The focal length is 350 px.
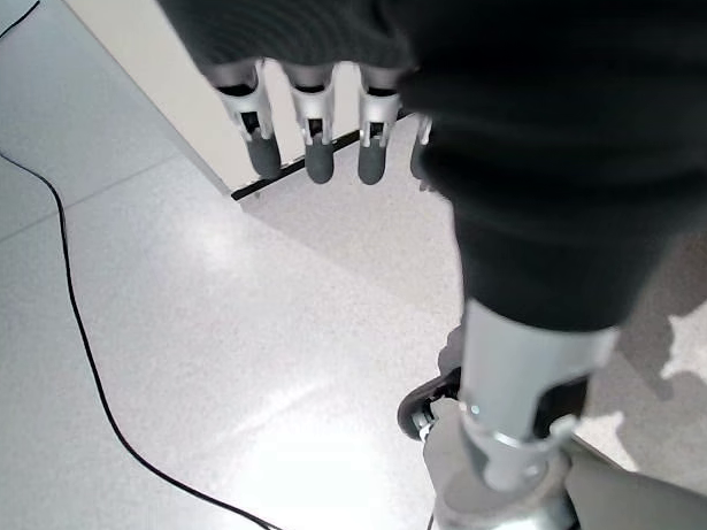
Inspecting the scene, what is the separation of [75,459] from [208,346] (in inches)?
10.84

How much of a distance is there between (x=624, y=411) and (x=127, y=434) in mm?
721

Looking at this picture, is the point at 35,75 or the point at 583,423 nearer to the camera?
the point at 583,423

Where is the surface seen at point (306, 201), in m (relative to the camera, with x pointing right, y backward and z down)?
(-0.083, -0.627, -0.110)

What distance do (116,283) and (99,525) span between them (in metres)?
0.384

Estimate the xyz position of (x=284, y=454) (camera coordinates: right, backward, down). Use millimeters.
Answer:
(-101, -492, 276)

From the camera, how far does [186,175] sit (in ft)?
2.212

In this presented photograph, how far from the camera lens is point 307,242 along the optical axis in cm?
60.1

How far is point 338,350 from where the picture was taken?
1.740 feet

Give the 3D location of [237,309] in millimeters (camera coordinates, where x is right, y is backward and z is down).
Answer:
(-193, -576, 74)

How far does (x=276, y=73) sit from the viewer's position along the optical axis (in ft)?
1.636

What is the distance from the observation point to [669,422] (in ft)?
1.469

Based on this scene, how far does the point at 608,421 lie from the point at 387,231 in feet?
1.316

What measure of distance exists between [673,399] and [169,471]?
706mm

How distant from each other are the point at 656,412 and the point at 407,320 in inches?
13.22

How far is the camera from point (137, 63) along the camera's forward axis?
41.9cm

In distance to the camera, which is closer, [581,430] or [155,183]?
[581,430]

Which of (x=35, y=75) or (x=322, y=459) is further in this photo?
(x=35, y=75)

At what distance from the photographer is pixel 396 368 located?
1.670 ft

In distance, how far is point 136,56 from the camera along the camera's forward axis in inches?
16.25

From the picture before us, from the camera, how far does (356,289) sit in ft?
1.839
